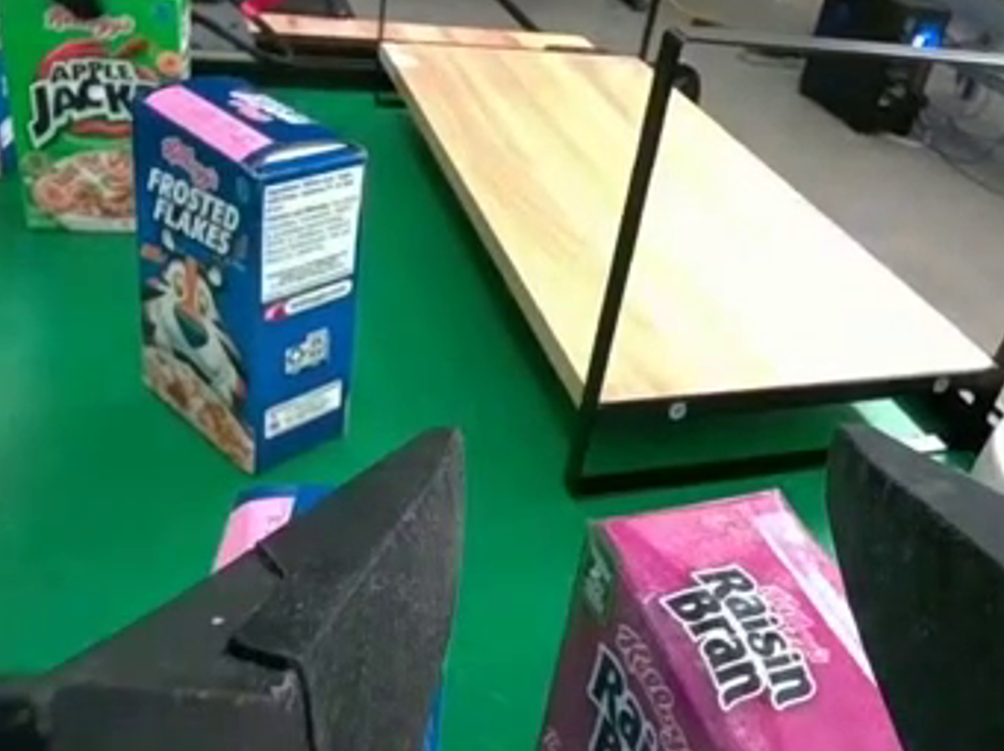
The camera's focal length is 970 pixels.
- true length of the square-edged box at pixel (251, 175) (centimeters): 13
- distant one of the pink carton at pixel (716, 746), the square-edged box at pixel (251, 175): square-edged box
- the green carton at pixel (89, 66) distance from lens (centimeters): 43
